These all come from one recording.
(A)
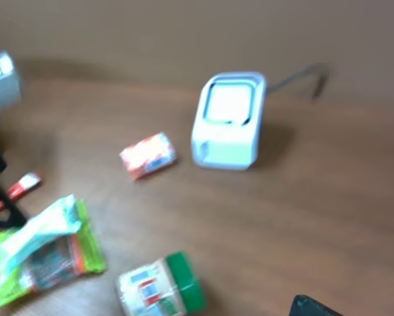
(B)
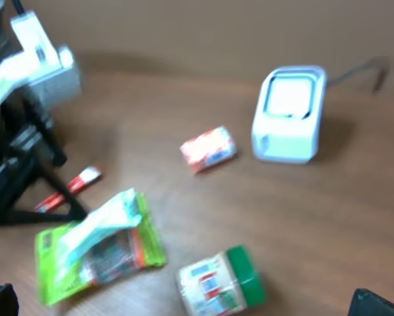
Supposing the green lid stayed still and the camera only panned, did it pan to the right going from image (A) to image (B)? no
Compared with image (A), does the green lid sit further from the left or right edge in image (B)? left
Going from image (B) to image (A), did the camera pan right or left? right
